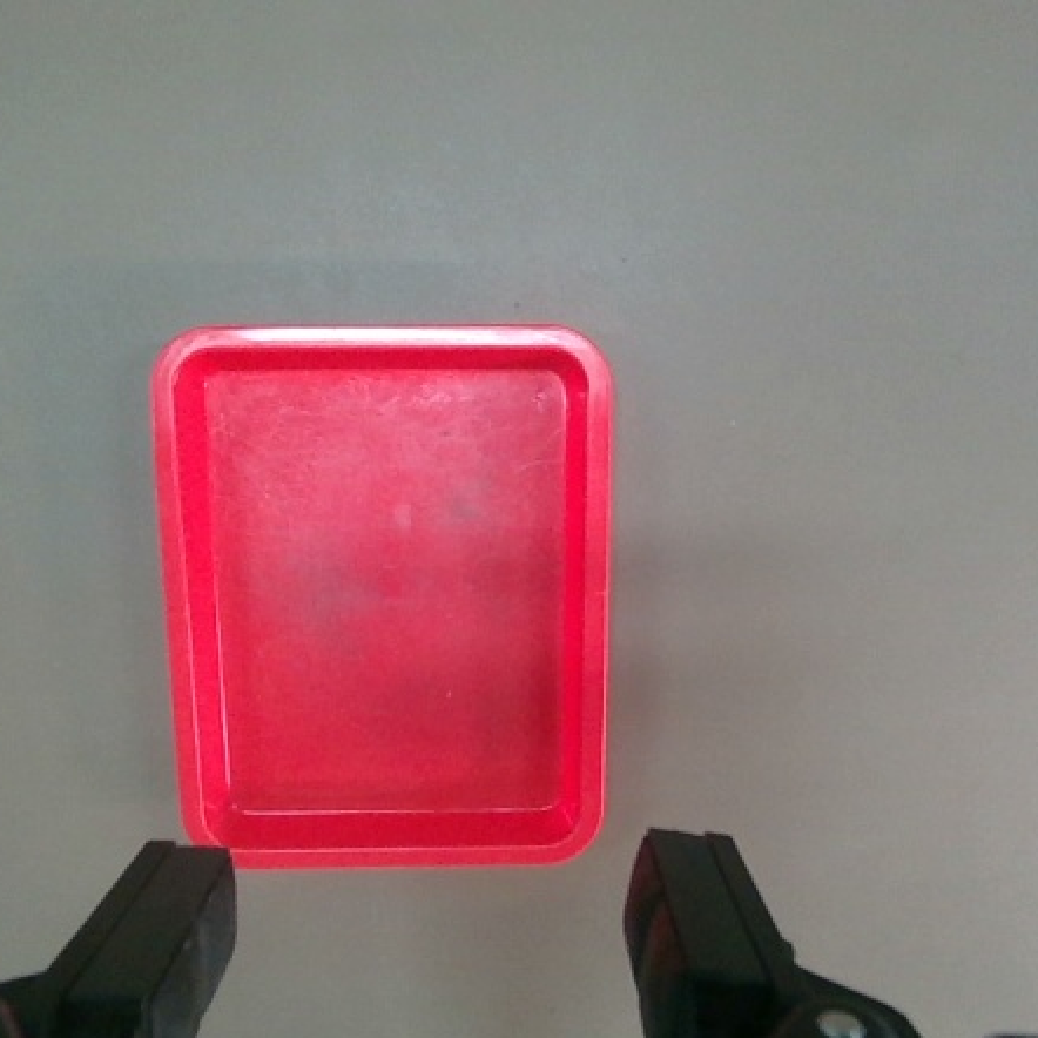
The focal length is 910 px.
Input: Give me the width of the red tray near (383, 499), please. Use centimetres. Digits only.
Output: 26.2
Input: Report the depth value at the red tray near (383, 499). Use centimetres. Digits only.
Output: 56.0
